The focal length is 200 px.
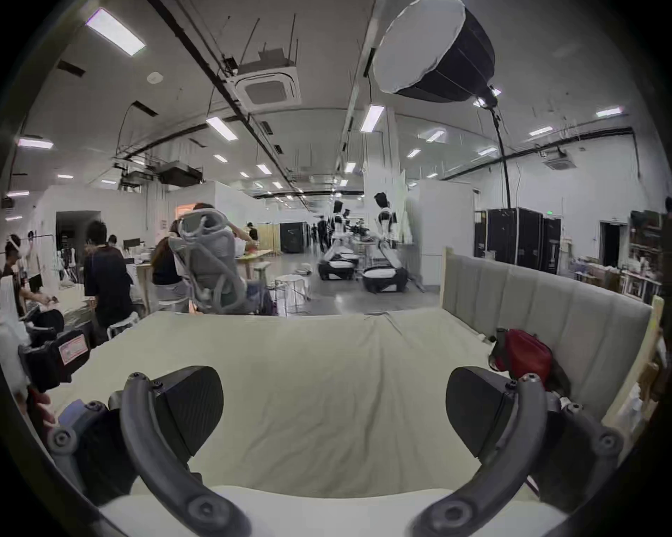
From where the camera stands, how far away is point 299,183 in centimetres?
755.0

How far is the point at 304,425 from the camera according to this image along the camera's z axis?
16.08 inches

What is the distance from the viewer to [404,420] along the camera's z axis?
0.41 m

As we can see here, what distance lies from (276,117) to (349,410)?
23.635 feet

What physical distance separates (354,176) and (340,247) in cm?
445.0

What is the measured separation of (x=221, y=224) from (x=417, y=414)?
133.6cm

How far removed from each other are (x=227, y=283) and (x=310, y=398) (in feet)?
3.41

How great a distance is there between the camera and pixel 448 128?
523.0 centimetres

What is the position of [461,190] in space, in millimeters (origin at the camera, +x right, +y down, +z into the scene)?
(2019, -1263, 2672)

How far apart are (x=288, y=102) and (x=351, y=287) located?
339.2 centimetres

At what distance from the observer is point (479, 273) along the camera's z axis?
79.2cm

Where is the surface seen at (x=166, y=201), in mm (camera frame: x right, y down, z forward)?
(-6166, -2446, 5326)

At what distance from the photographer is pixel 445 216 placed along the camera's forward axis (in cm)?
280.4

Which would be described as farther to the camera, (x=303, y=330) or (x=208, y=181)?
(x=208, y=181)

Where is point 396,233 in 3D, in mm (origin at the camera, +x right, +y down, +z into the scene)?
(1012, -585, 3232)

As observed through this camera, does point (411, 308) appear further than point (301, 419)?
Yes

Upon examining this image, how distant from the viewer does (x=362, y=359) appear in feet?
2.32

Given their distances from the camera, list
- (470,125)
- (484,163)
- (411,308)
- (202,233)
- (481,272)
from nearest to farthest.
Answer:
(481,272)
(202,233)
(411,308)
(470,125)
(484,163)

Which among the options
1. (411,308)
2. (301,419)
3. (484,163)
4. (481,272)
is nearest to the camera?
(301,419)

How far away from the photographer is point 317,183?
7604mm

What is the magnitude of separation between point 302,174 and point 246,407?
8212 mm

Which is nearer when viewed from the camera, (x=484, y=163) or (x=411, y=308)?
(x=411, y=308)

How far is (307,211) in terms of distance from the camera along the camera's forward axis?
7.46 metres
